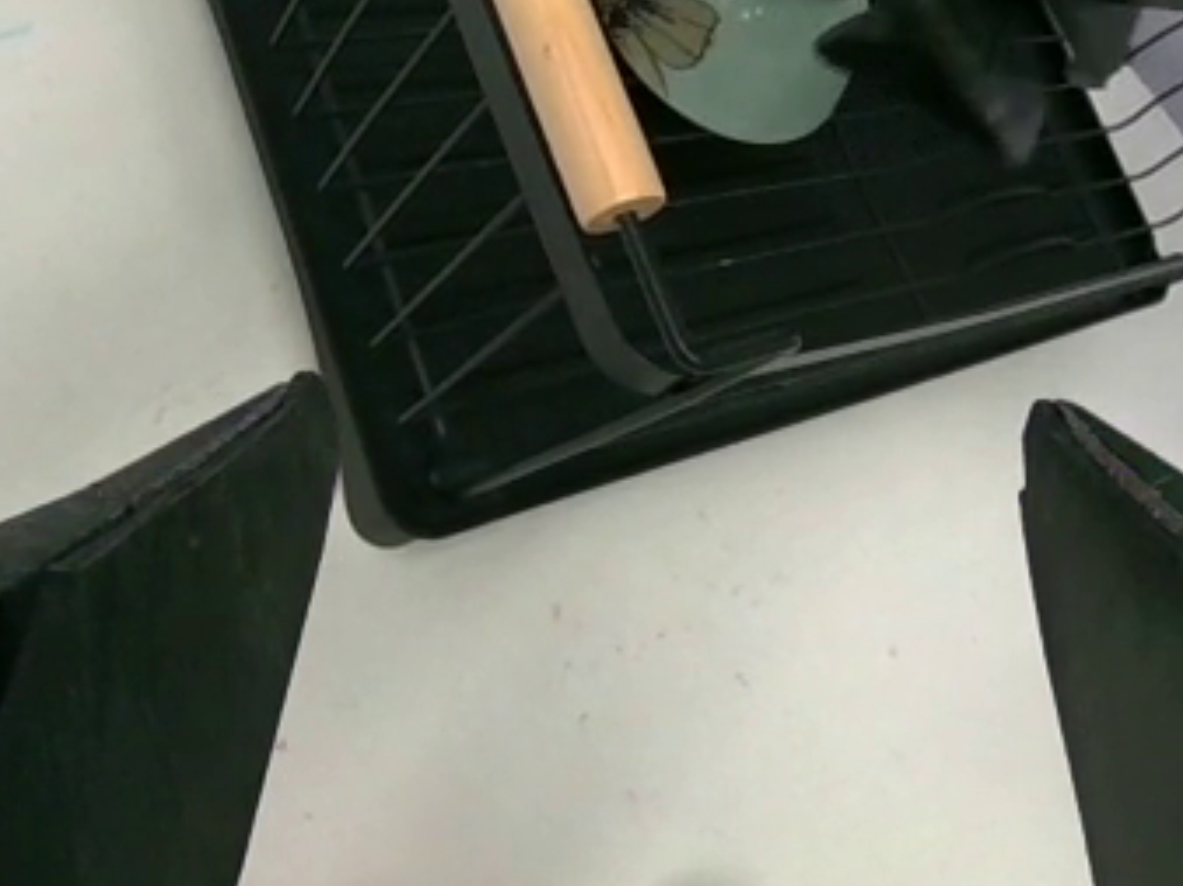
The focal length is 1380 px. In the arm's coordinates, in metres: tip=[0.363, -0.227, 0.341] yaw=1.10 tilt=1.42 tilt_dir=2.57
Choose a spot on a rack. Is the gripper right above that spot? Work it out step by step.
Rack: pixel (568, 288)
Going straight down, the gripper lands at: (127, 787)
Offset right in the picture ≈ 0.045 m
Offset up in the picture ≈ 0.092 m
Picture right, in the arm's axes = (cos(yaw), sin(yaw)) = (cos(1.10), sin(1.10)) = (0.454, 0.891)
Picture up, in the arm's axes = (-sin(yaw), cos(yaw)) = (-0.891, 0.454)
Move = offset right × picture right + offset up × picture up = 0.045 × (0.454, 0.891) + 0.092 × (-0.891, 0.454) = (-0.062, 0.082) m
Goal = tip + move = (0.363, -0.227) + (-0.062, 0.082) = (0.301, -0.145) m
Length of the move = √((-0.062)² + 0.082²) = 0.103 m
Lined up (within 0.02 m)? 0.103 ≥ 0.02, so no
